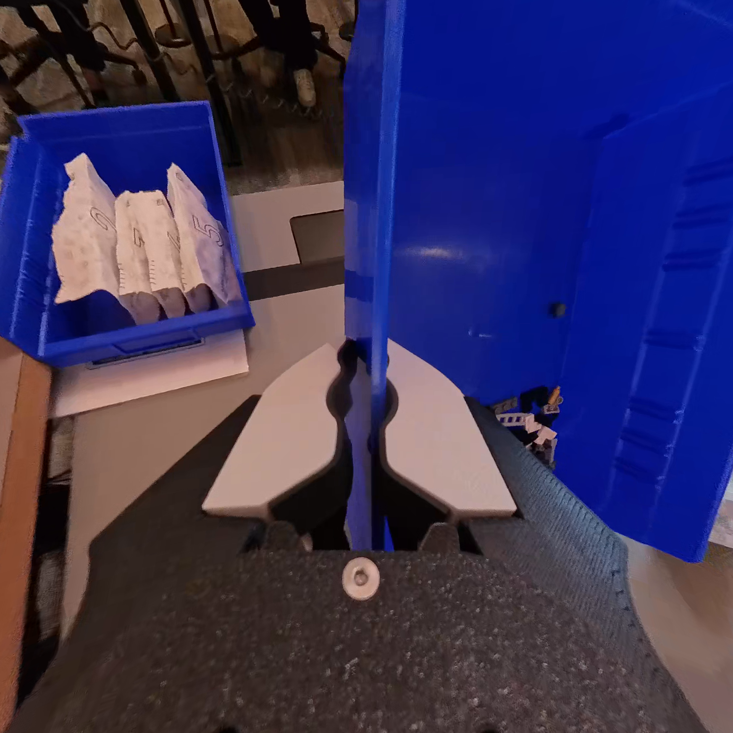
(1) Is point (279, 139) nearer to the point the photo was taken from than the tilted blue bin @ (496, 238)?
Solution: nope
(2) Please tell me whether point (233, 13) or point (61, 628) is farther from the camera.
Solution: point (233, 13)
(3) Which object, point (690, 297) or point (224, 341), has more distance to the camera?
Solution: point (224, 341)
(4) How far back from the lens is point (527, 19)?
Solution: about 13.4 cm
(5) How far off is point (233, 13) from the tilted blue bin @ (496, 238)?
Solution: about 318.4 cm
